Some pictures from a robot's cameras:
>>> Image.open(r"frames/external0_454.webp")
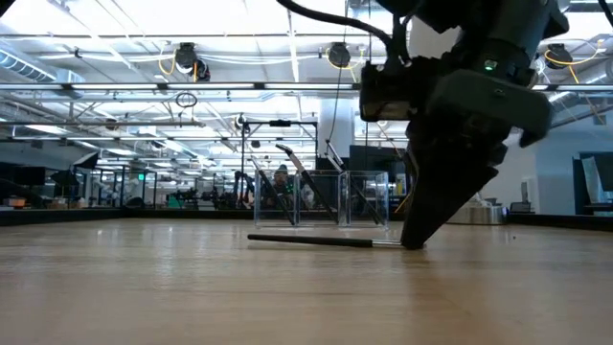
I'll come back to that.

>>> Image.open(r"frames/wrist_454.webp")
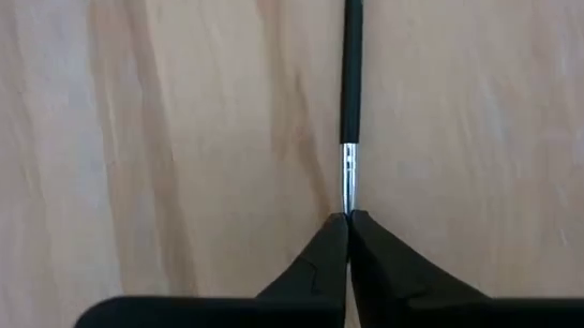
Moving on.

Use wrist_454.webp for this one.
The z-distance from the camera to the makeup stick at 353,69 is 10.4cm.
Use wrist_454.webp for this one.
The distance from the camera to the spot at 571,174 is 10.1cm.
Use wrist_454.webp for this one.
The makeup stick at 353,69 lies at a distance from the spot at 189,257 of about 7.6cm.
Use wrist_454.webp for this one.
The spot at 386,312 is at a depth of 6.7cm.
